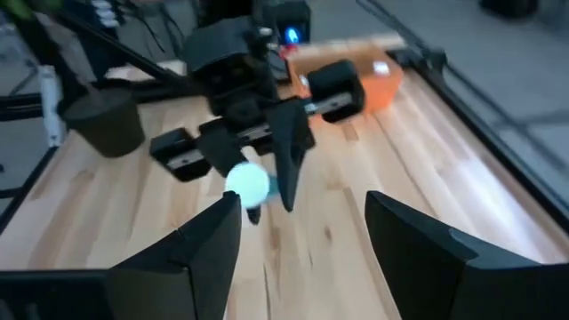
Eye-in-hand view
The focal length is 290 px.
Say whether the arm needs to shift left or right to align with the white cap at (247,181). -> left
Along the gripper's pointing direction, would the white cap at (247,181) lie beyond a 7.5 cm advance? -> No
